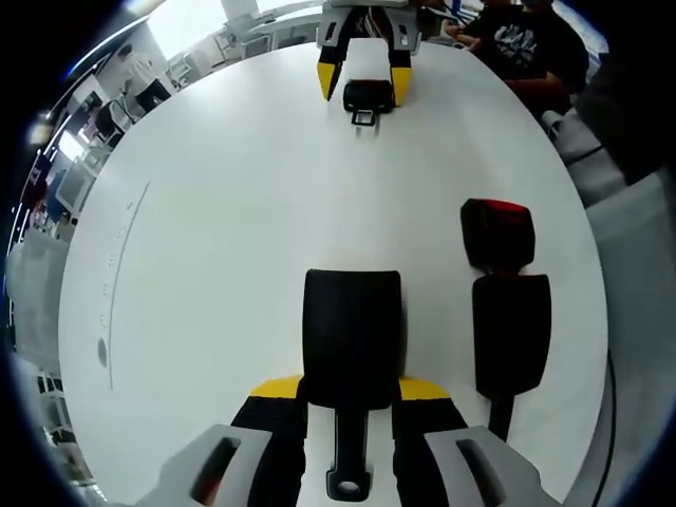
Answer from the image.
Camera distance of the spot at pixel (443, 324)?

13.6 centimeters

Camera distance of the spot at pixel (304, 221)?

16.5 centimeters

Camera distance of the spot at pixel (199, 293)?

15.7 centimeters

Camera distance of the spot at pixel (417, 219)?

15.8 centimeters

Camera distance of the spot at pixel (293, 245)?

16.0 centimeters

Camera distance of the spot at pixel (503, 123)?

18.6 centimeters

